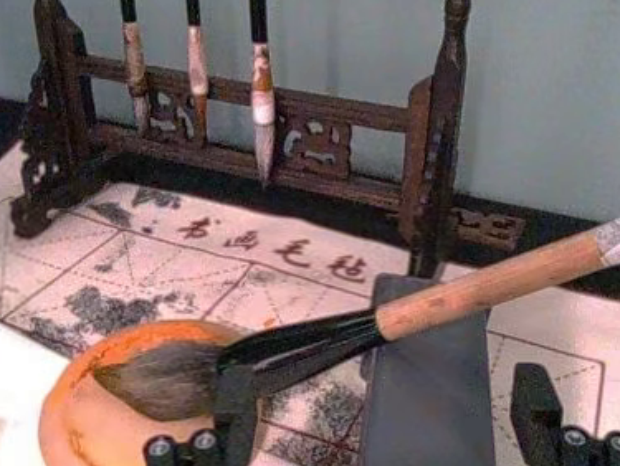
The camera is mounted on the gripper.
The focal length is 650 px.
(1) How far does the camera sit from the block at (425, 418) (inches)?
Solution: 8.9 inches
(2) Work out which of the spot at (591, 30) and the brush at (493, 283) is closer to the camera.
Solution: the brush at (493, 283)
(3) nearer the camera? the spot at (86, 22) or the spot at (235, 311)
Solution: the spot at (235, 311)
(4) So how far is the spot at (591, 30) from the spot at (235, 311) (inches)?
Solution: 10.6 inches
(5) In this picture, how far from the camera is the spot at (15, 172) (inches)?
Solution: 19.4 inches
(6) Which one is deeper in the image, the spot at (366, 55) or the spot at (404, 207)?
Solution: the spot at (366, 55)
